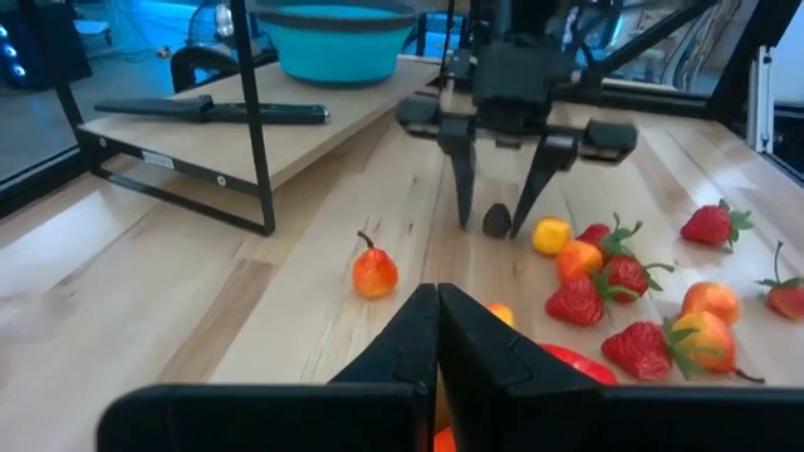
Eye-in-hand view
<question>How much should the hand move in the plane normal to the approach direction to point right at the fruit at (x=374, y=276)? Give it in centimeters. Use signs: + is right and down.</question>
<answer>(-3.0, 6.3)</answer>
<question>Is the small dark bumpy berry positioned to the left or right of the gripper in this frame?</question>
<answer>right</answer>
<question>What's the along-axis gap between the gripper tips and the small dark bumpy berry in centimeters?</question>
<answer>22.1</answer>
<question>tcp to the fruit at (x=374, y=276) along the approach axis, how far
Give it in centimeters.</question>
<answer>14.0</answer>
